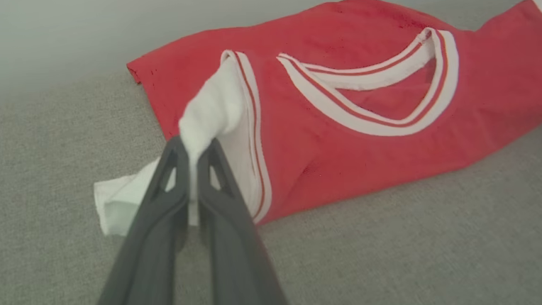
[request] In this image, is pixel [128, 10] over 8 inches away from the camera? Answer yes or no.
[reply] yes
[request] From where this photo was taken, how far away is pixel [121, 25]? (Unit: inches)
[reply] 17.3 inches from the camera.
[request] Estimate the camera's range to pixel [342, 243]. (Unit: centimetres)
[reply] 21.9 centimetres.
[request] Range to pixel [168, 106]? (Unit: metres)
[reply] Around 0.274 metres.
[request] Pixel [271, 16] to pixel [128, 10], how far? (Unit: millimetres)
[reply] Estimated: 223 millimetres.
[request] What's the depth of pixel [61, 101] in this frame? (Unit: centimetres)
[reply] Its depth is about 28.1 centimetres.
